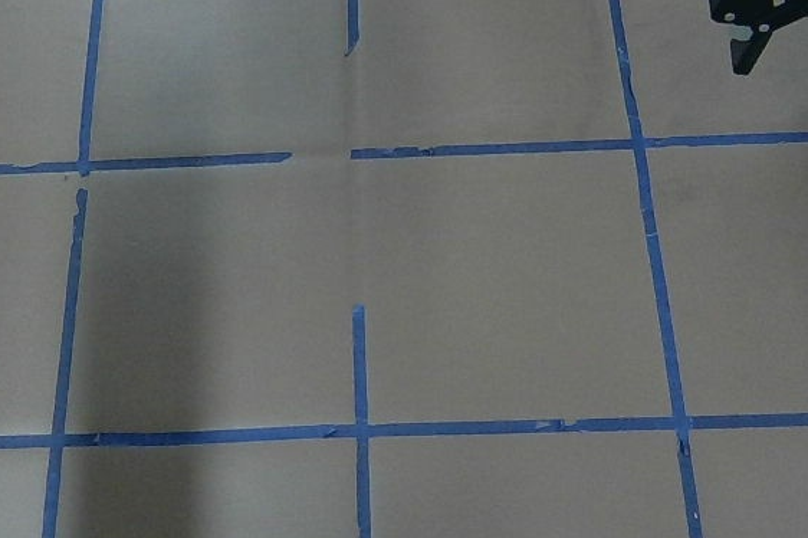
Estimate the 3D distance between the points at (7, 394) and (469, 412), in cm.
37.0
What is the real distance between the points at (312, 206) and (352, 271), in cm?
6.8
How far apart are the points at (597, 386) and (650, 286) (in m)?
0.095
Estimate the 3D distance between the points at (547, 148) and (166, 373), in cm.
37.4
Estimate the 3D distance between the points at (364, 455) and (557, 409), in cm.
15.5
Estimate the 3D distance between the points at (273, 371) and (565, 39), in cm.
40.0
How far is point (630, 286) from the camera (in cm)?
82.2
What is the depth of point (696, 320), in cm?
80.5
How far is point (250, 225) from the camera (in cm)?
86.5
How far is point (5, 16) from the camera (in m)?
0.965
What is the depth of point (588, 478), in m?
0.765
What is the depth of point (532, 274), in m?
0.831
